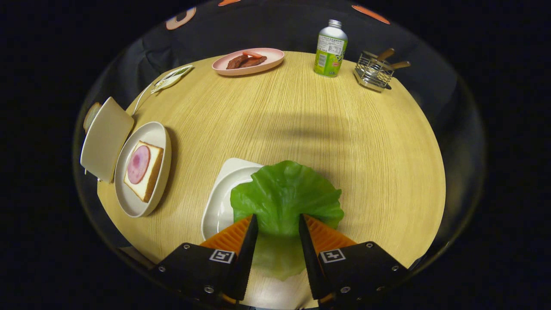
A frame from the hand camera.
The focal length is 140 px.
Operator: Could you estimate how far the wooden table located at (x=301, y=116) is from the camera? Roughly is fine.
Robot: ~21 centimeters
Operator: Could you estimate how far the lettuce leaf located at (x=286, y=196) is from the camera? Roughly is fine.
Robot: ~14 centimeters
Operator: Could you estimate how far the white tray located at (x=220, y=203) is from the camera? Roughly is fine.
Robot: ~16 centimeters
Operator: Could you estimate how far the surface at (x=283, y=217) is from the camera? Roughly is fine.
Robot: ~13 centimeters
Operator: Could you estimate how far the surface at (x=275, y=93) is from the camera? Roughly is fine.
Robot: ~24 centimeters
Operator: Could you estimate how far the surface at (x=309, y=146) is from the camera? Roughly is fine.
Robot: ~19 centimeters
